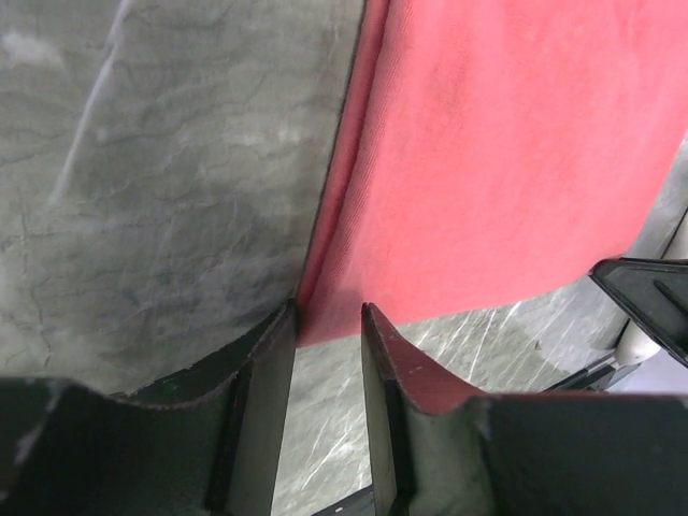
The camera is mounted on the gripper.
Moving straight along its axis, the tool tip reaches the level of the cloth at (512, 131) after 0.061 m.
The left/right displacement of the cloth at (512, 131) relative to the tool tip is 0.071 m right.
